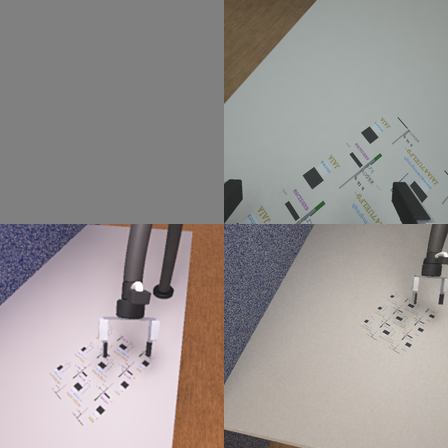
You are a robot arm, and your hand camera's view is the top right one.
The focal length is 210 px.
Q: What's the camera's distance to the spot at x=447, y=70? (Unit: mm)
A: Depth: 399 millimeters.
Q: Say the depth of the spot at x=349, y=125. (Unit: mm)
A: About 304 millimeters from the camera.
Q: Depth to the spot at x=350, y=75, please. (Unit: mm)
A: Around 344 millimeters.
